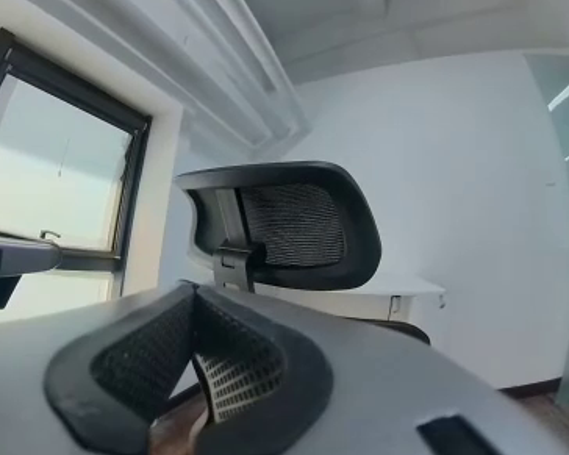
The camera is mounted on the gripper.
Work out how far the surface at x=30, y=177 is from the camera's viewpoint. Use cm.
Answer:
59.4 centimeters
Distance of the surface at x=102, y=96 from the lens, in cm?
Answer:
81.8 centimeters
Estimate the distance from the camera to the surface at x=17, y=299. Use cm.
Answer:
58.2 centimeters
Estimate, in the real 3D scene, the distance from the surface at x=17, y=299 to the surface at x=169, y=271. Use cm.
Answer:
71.6 centimeters
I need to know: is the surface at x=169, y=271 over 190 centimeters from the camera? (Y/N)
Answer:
N
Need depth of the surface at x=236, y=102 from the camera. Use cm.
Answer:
140.8 centimeters
